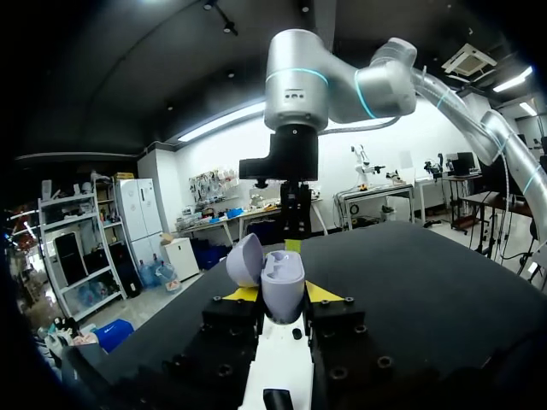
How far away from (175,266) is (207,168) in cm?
204.2

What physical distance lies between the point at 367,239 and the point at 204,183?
3.480 meters

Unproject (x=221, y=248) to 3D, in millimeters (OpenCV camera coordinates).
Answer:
(-1085, 559, 2879)

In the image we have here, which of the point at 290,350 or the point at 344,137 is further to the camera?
the point at 344,137

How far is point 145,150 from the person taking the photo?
2858 mm

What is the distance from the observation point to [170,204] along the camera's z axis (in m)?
3.123

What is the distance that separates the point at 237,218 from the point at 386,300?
266.7 centimetres

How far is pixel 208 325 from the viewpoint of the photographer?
67 millimetres

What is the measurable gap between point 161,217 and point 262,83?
3139 mm

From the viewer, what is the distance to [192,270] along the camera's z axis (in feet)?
8.131

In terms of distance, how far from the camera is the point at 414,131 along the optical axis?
2.477 m

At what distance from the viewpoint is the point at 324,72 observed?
19.7 cm

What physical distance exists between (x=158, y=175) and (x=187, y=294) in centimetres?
355.1

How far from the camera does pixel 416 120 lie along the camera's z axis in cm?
243.7

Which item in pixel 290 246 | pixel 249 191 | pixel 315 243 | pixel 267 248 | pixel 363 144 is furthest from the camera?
pixel 249 191

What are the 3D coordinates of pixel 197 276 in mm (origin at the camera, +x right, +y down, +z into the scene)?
(-1403, 967, 2481)

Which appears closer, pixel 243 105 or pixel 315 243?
pixel 315 243

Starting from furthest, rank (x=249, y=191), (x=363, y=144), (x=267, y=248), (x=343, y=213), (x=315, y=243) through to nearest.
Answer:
(x=249, y=191)
(x=363, y=144)
(x=343, y=213)
(x=267, y=248)
(x=315, y=243)

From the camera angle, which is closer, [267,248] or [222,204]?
[267,248]

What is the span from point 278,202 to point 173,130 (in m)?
2.685

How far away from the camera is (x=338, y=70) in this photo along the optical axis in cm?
19.6

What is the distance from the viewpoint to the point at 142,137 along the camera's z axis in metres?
2.602

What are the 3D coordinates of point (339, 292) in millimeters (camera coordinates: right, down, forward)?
(93, 134, 283)
